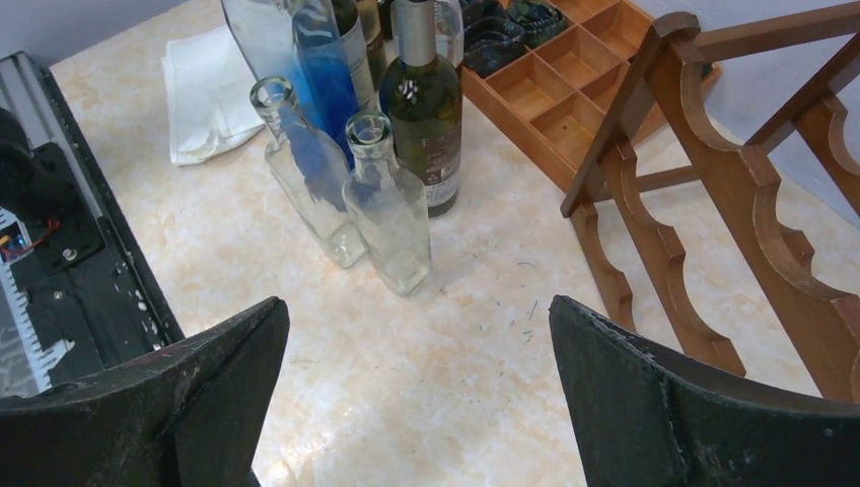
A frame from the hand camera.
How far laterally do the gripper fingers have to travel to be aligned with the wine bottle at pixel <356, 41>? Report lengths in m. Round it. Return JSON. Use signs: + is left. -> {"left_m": 0.07}
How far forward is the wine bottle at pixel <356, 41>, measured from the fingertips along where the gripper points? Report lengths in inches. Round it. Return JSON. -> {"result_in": 14}
